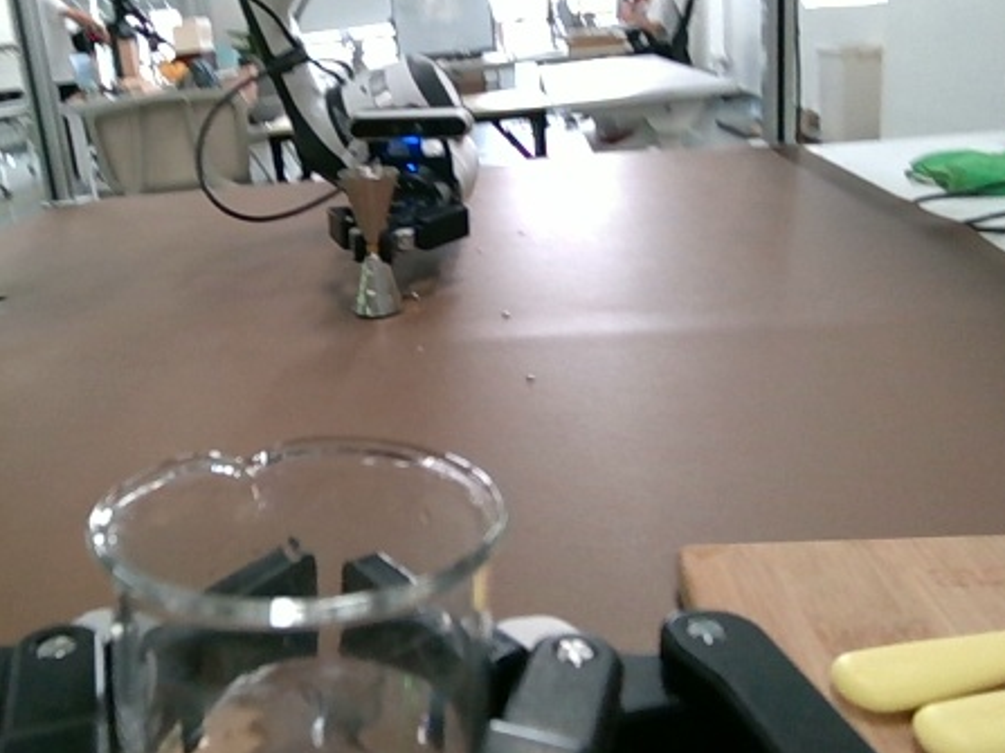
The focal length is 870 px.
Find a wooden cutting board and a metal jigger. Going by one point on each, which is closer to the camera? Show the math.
Wooden cutting board: pixel (828, 599), depth ≈ 30.0 cm
Metal jigger: pixel (369, 185), depth ≈ 70.5 cm
Depths: 30.0 < 70.5
Closer: wooden cutting board
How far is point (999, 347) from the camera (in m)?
0.53
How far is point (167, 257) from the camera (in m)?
1.00
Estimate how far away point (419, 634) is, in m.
0.12
